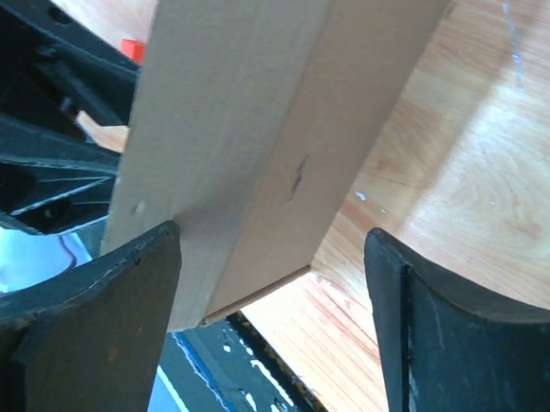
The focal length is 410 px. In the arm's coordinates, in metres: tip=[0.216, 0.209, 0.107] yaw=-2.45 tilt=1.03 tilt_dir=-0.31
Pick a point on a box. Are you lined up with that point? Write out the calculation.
Box: pixel (290, 37)
Where the gripper would land if it went straight down: (393, 206)
Gap right in the picture ≈ 0.018 m (measured in the arm's xy plane; from this camera angle, the point appears left of the landing spot)
Gap up in the picture ≈ 0.064 m
Picture right, in the arm's axes = (cos(yaw), sin(yaw)) = (cos(-2.45), sin(-2.45)) = (-0.770, -0.638)
Picture up, in the arm's axes = (-sin(yaw), cos(yaw)) = (0.638, -0.770)
Move = gap right × picture right + gap up × picture up = 0.018 × (-0.770, -0.638) + 0.064 × (0.638, -0.770) = (0.027, -0.061) m
New position = tip + move = (0.216, 0.209) + (0.027, -0.061) = (0.243, 0.148) m
Length of the move = √(0.027² + (-0.061)²) = 0.067 m
Lined up (within 0.02 m)? 0.067 ≥ 0.02, so no
